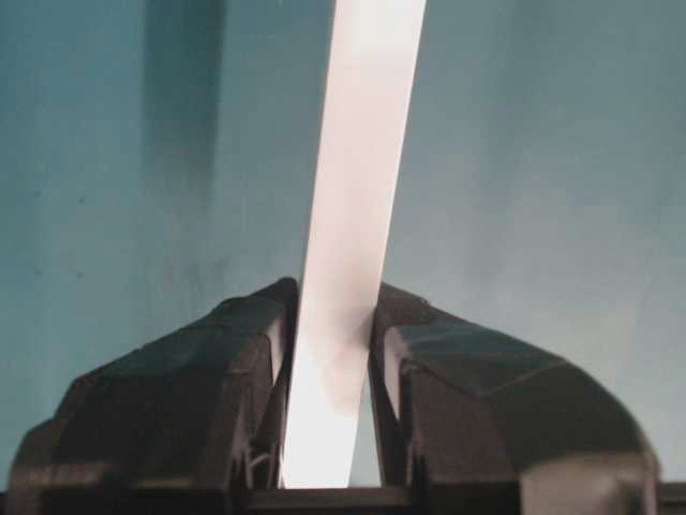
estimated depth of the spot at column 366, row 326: 13.8 centimetres.
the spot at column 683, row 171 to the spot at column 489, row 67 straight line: 10.3 centimetres.
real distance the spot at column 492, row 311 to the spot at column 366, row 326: 21.7 centimetres.
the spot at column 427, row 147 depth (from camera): 31.9 centimetres.
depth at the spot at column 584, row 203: 32.3 centimetres.
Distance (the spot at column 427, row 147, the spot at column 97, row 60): 15.4 centimetres.
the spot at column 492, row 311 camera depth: 34.1 centimetres.
